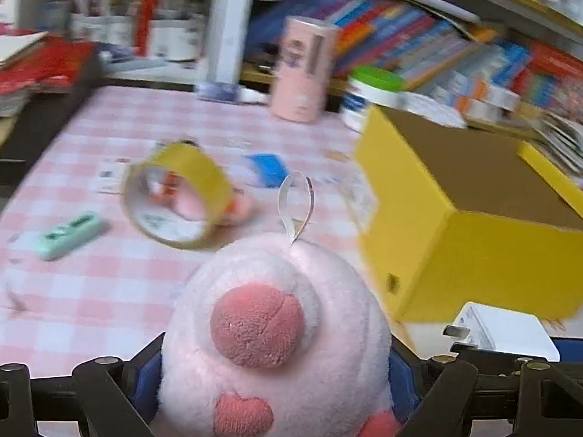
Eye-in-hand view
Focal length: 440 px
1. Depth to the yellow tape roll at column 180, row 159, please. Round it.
Roughly 14 in from the viewpoint.
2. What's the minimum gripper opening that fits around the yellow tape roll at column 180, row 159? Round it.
Roughly 3 in.
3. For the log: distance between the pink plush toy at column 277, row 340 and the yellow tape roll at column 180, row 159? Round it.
Straight line: 11 in.
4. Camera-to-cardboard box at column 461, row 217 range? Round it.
The camera is 12 in from the cardboard box at column 461, row 217.
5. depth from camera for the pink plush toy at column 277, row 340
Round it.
That's 4 in.
